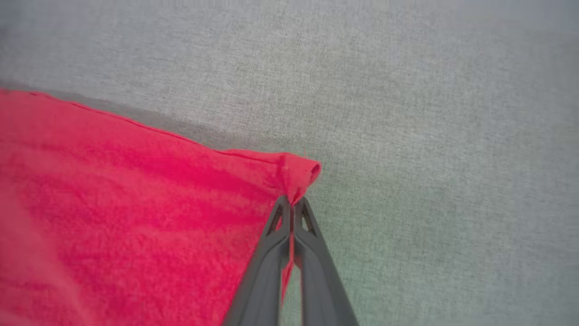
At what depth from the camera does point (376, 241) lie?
13.6cm

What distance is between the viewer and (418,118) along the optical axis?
0.150 metres

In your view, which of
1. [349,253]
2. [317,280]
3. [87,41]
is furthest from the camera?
[87,41]

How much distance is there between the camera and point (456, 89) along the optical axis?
15.5 cm

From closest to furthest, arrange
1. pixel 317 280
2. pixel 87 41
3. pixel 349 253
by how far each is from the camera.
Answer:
pixel 317 280 → pixel 349 253 → pixel 87 41

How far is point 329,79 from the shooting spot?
15.7 centimetres

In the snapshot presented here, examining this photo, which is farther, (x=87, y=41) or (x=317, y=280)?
(x=87, y=41)

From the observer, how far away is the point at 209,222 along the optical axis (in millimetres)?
130

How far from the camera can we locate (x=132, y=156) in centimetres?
13.6

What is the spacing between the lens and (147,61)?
164 mm

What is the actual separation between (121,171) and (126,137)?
22 millimetres

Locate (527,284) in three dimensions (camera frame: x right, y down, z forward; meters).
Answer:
(0.151, 0.066, 0.131)

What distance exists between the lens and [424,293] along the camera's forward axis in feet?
0.429

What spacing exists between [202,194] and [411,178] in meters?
0.131

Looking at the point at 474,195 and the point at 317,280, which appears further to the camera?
the point at 474,195

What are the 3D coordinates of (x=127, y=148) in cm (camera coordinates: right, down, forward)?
(-10.0, -1.9, 13.6)

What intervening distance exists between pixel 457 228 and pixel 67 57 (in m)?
0.311

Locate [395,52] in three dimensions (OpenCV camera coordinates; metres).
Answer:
(0.079, -0.094, 0.162)

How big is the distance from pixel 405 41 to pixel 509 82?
0.271 ft

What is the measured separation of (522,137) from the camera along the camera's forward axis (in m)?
0.148

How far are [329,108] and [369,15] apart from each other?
0.091 m

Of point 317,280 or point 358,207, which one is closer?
point 317,280

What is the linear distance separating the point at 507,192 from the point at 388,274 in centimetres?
9.7
